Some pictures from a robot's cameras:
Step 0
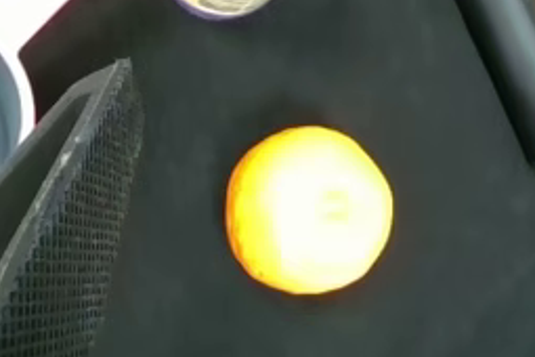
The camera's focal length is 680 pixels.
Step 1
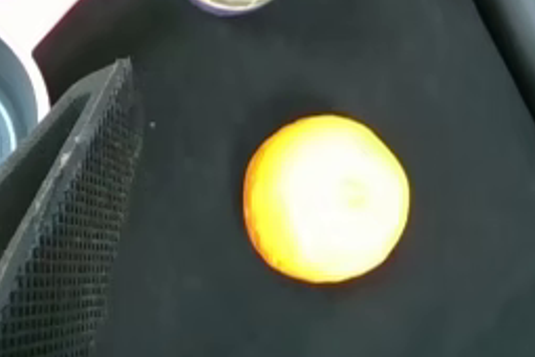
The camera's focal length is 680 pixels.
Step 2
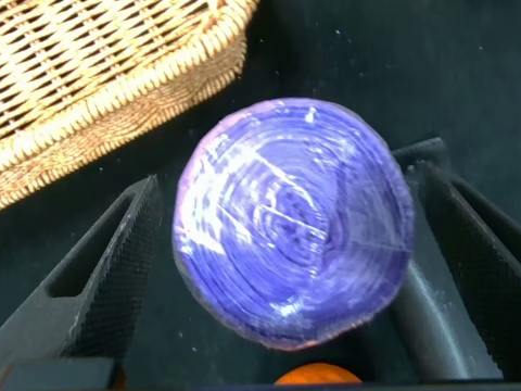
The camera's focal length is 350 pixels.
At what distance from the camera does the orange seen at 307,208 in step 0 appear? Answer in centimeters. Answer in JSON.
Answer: {"result_cm": 28}
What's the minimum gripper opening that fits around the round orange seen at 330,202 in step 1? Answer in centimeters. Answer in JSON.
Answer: {"result_cm": 7}
